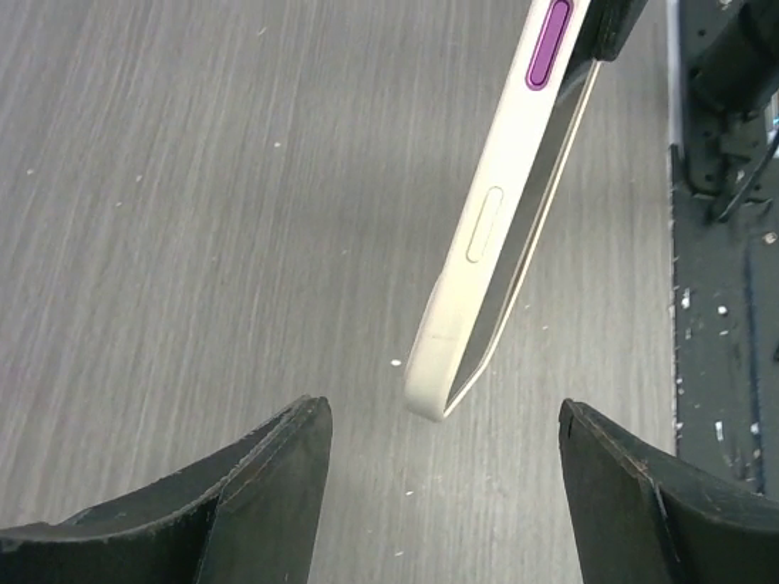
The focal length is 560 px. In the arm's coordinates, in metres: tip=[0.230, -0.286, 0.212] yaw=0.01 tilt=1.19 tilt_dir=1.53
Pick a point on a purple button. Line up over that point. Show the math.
Purple button: at (550, 24)
Where the gripper would land: (443, 412)
Offset right in the picture ~ 0.016 m
Offset up in the picture ~ 0.072 m
Picture right, in the arm's axes = (cos(yaw), sin(yaw)) = (cos(0.01), sin(0.01)) = (1.000, 0.010)
Picture up, in the arm's axes = (-sin(yaw), cos(yaw)) = (-0.010, 1.000)
Move = offset right * picture right + offset up * picture up = 0.016 * (1.000, 0.010) + 0.072 * (-0.010, 1.000) = (0.015, 0.072) m
Goal = tip + move = (0.230, -0.286) + (0.015, 0.072) = (0.245, -0.214) m
Distance to move = sqrt(0.015**2 + 0.072**2) = 0.074 m
Lined up before the move (within 0.02 m)? 0.074 >= 0.02, so no
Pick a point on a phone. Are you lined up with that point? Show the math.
Phone: at (548, 88)
Where the gripper would land: (443, 412)
Offset right in the picture ~ 0.016 m
Offset up in the picture ~ 0.061 m
Picture right, in the arm's axes = (cos(yaw), sin(yaw)) = (cos(0.01), sin(0.01)) = (1.000, 0.010)
Picture up, in the arm's axes = (-sin(yaw), cos(yaw)) = (-0.010, 1.000)
Move = offset right * picture right + offset up * picture up = 0.016 * (1.000, 0.010) + 0.061 * (-0.010, 1.000) = (0.015, 0.061) m
Goal = tip + move = (0.230, -0.286) + (0.015, 0.061) = (0.245, -0.225) m
Distance to move = sqrt(0.015**2 + 0.061**2) = 0.063 m
Lined up (within 0.02 m)? 0.063 >= 0.02, so no
